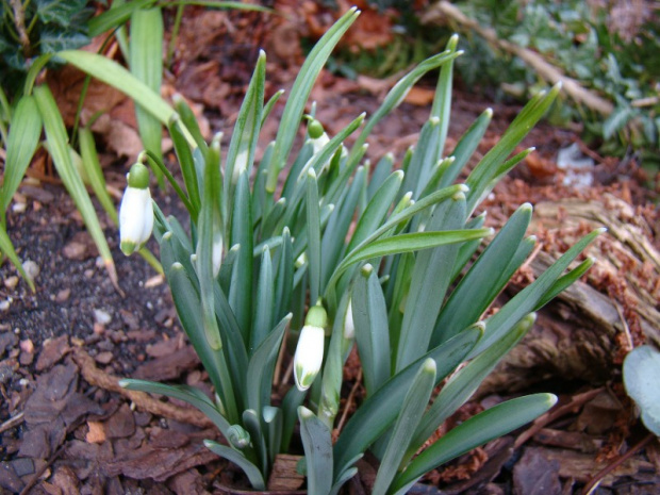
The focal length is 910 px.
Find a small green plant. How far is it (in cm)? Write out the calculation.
Pixel: (340, 277)
Opposite edges: (67, 51), (510, 430)
Size in the image = √((510 − 67)² + (430 − 51)²) = 583 px
Actual size ≈ 17.0 cm
Depth = focal length × actual size ÷ size in the image = 910 × 17.0 ÷ 583 = 26.5 cm
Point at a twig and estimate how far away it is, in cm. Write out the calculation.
Pixel: (135, 395)
Opposite edges: (73, 358), (212, 426)
Size in the image = √((212 − 73)² + (426 − 358)²) = 155 px
Actual size ≈ 5.4 cm
Depth = focal length × actual size ÷ size in the image = 910 × 5.4 ÷ 155 = 31.7 cm
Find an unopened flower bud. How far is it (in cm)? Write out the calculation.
Pixel: (135, 211)
Opposite edges: (131, 253), (141, 163)
Size in the image = √((141 − 131)² + (253 − 163)²) = 91 px
Actual size ≈ 2.4 cm
Depth = focal length × actual size ÷ size in the image = 910 × 2.4 ÷ 91 = 24.0 cm
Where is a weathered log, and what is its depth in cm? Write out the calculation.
Pixel: (590, 301)
Opposite edges: (551, 378), (628, 205)
Size in the image = √((628 − 551)² + (378 − 205)²) = 189 px
Actual size ≈ 7.0 cm
Depth = focal length × actual size ÷ size in the image = 910 × 7.0 ÷ 189 = 33.7 cm
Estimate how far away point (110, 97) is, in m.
0.409
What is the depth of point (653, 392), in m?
0.308
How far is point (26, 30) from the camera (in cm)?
36.4
